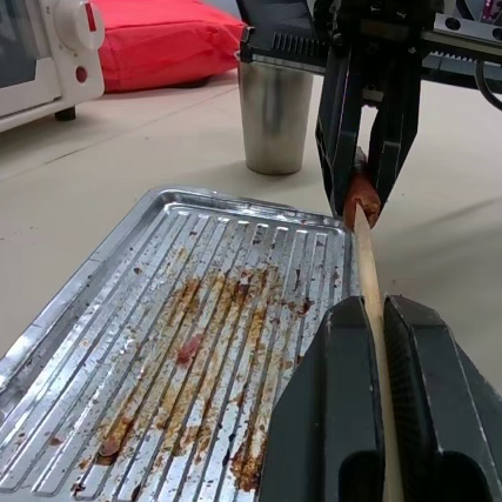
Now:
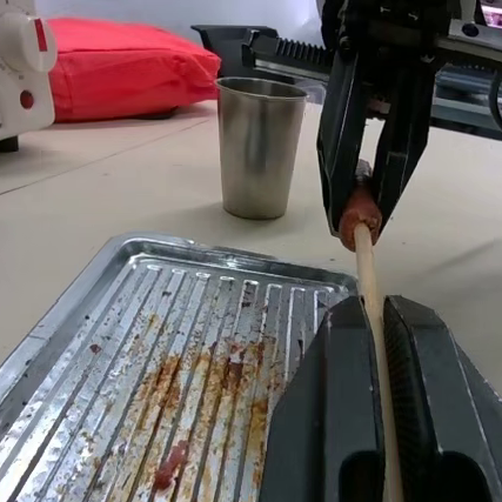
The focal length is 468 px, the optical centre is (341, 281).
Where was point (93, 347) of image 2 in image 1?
[136, 269]
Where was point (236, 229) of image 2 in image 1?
[257, 182]
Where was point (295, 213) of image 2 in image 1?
[309, 169]
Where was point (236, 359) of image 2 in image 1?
[245, 281]
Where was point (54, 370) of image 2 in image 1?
[108, 284]
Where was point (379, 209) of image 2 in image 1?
moved
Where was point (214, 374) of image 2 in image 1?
[226, 291]
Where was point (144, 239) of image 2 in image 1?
[176, 190]
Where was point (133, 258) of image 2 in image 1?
[167, 205]
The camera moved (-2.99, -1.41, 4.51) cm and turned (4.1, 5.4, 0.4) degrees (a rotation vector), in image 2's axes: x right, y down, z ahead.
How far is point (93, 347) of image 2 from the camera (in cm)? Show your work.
In image 1: (136, 269)
Lens distortion: small
Corrected for the turn = (136, 269) rotated by (-4.1, -5.4, -0.4) degrees = (81, 304)
Parallax in y = 304 - 347 = -43 px
Pixels from centre = 304 - 281 = 23 px
Depth = (focal length · move down - pixels from centre · move ahead) / parallax = (468 · (-1.41) - 23 · 4.51) / (-43) = (-659.88 - 103.73) / (-43) = -763.61 / (-43) = 17.8 cm
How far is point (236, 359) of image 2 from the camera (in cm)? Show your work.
In image 1: (245, 281)
Lens distortion: small
Corrected for the turn = (245, 281) rotated by (-4.1, -5.4, -0.4) degrees = (198, 316)
Parallax in y = 316 - 359 = -43 px
Pixels from centre = 316 - 281 = 35 px
Depth = (focal length · move down - pixels from centre · move ahead) / parallax = (468 · (-1.41) - 35 · 4.51) / (-43) = (-659.88 - 157.85) / (-43) = -817.73 / (-43) = 19.0 cm
